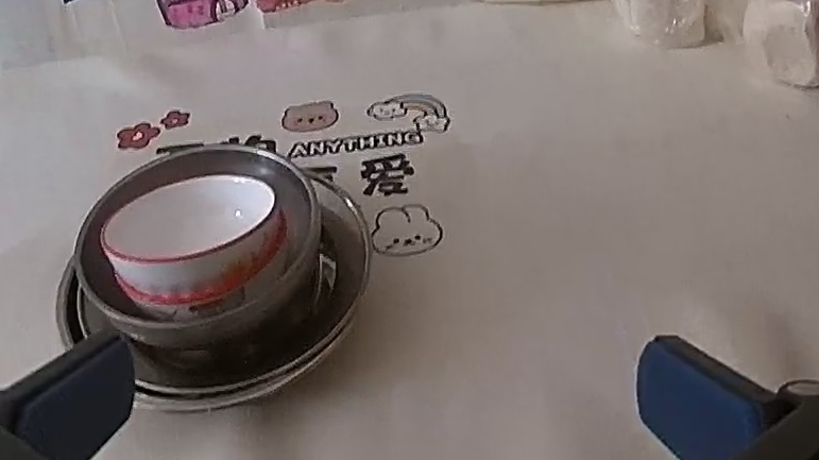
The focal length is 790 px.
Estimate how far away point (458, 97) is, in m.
0.552
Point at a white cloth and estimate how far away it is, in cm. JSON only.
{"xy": [615, 192], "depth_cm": 46.3}
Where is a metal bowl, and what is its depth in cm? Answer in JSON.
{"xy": [296, 198], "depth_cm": 39.3}
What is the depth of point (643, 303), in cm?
39.5
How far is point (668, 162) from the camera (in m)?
0.479
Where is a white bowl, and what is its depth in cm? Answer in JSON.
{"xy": [190, 245], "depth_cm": 36.9}
